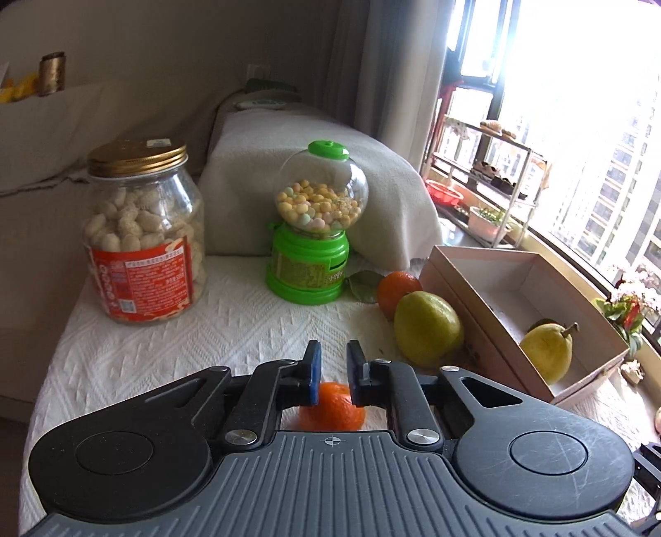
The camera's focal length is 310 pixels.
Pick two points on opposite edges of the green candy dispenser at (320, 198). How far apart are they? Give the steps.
True size ≈ 15.4 cm
Endpoints: (309, 305), (327, 140)
Size in pixels = √((327 − 309)² + (305 − 140)²) = 166 px
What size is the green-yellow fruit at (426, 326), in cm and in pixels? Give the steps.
True size ≈ 5.6 cm
Endpoints: (402, 352), (448, 304)
Size in pixels = √((448 − 402)² + (352 − 304)²) = 66 px
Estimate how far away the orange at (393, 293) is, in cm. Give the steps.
True size ≈ 4.4 cm
Endpoints: (380, 307), (411, 275)
Size in pixels = √((411 − 380)² + (307 − 275)²) = 45 px
Depth = focal length × true size ÷ size in pixels = 310 × 4.4 ÷ 45 = 30.3 cm
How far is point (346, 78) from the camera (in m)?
0.546
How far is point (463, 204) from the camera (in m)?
2.344
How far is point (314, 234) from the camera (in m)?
0.279
